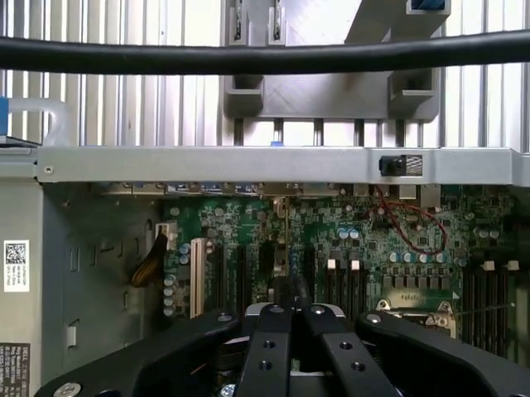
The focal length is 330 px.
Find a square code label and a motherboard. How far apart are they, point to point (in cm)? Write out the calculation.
Square code label: at (15, 253), depth ≈ 15.8 cm
Motherboard: at (373, 248), depth ≈ 29.8 cm
Difference across the image ≈ 22.2 cm
Depth difference = 29.8 - 15.8 = 14.0 cm
Straight-line distance = √(difference across the image² + depth difference²) = √(22.2² + 14.0²) = 26.2 cm
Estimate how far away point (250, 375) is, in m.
0.074
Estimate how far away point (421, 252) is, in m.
0.293
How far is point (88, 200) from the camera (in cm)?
19.7
